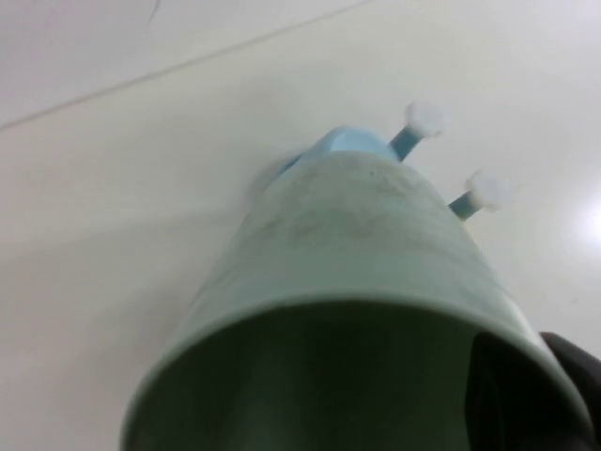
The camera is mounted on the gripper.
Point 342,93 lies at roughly 63.0 cm from the camera.
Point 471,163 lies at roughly 63.7 cm from the camera.
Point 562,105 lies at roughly 72.2 cm from the camera.
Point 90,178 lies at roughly 50.5 cm from the camera.
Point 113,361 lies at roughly 44.4 cm from the camera.
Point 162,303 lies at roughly 47.4 cm from the camera.
